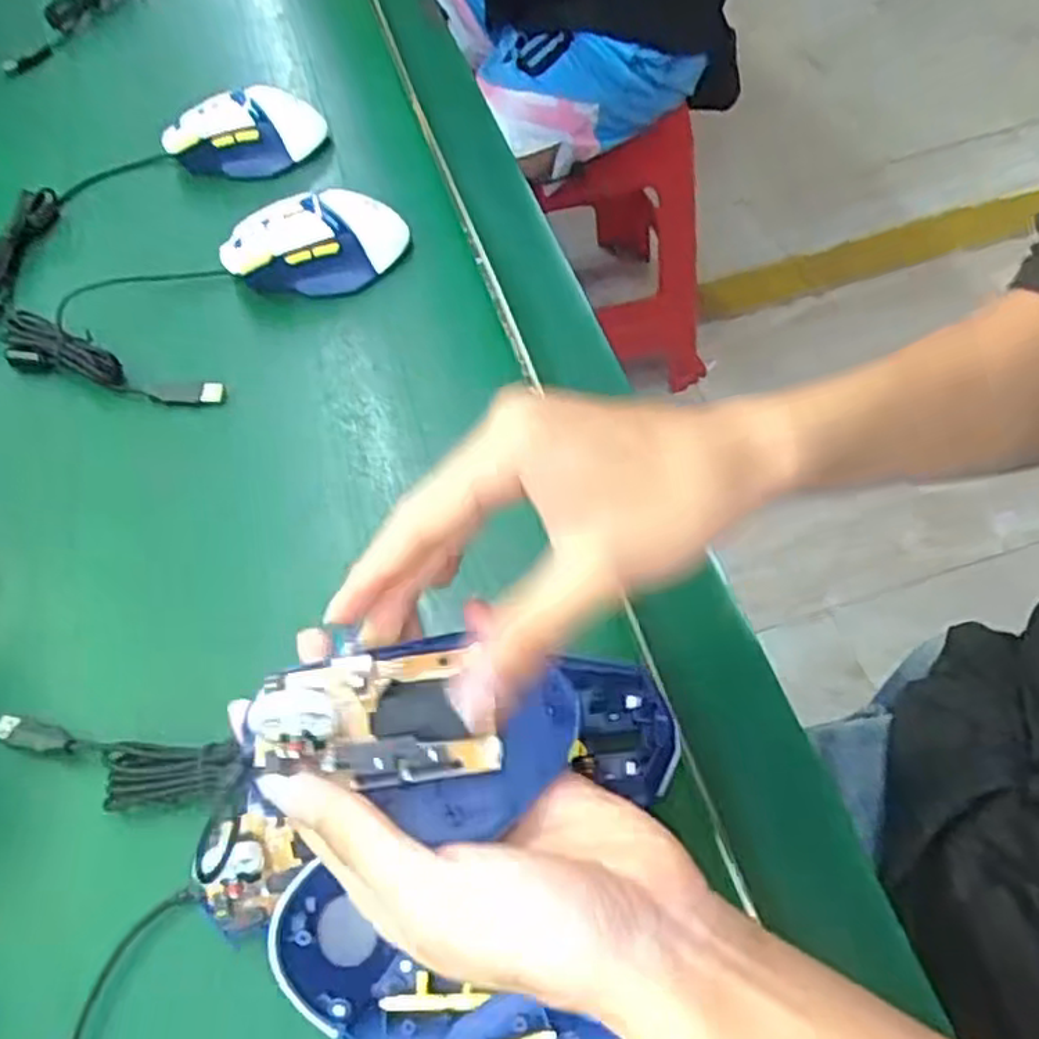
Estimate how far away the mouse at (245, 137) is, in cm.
63.2
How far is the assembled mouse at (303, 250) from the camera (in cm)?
55.5
